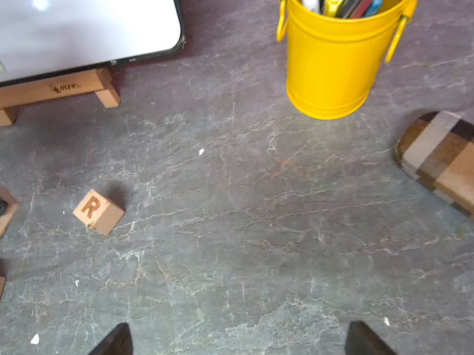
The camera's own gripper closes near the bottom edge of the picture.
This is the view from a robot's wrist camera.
[INFO] sideways and up-down TCP shift to the yellow bucket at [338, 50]: 80 mm to the right, 83 mm up
[INFO] sideways and up-down TCP shift to the whiteboard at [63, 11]: 180 mm to the left, 115 mm up
[INFO] the yellow bucket distance along gripper axis: 179 mm
